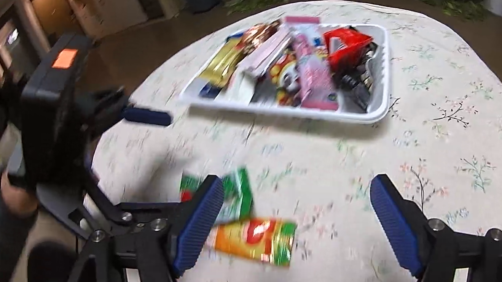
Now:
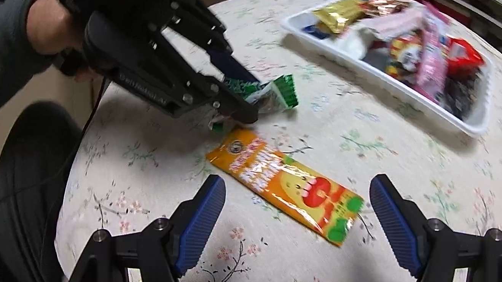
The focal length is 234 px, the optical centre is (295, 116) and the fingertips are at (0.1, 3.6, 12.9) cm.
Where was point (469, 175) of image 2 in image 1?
[389, 155]
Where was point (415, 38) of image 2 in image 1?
[288, 56]
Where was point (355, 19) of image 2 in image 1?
[236, 63]
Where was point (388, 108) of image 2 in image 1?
[290, 131]
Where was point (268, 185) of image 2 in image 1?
[217, 240]
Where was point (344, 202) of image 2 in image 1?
[279, 231]
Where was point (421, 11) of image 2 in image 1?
[287, 27]
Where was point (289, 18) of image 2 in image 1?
[184, 89]
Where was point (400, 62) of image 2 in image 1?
[283, 86]
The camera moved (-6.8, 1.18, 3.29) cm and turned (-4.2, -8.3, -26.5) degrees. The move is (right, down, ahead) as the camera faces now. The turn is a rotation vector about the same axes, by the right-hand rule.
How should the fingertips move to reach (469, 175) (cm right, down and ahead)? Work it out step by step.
Match in image 1: (389, 155)
Lens distortion: too large to triangulate
Depth ≈ 17.4 cm
Right of the camera ≈ 16.8 cm
Down from the camera ≈ 5.7 cm
Offset = (right, down, depth) - fingertips = (16.8, 5.7, 17.4) - (0.1, 3.6, 12.9) = (16.7, 2.1, 4.5) cm
If I closed now, would that point be between the fingertips? no
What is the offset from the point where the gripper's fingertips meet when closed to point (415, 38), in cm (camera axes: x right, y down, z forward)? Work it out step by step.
Match in image 1: (288, 56)
Lens distortion: too large to triangulate
Depth ≈ 23.4 cm
Right of the camera ≈ 13.8 cm
Down from the camera ≈ -9.1 cm
Offset = (right, down, depth) - fingertips = (13.8, -9.1, 23.4) - (0.1, 3.6, 12.9) = (13.7, -12.7, 10.5) cm
If I closed now, would that point be between the fingertips? no
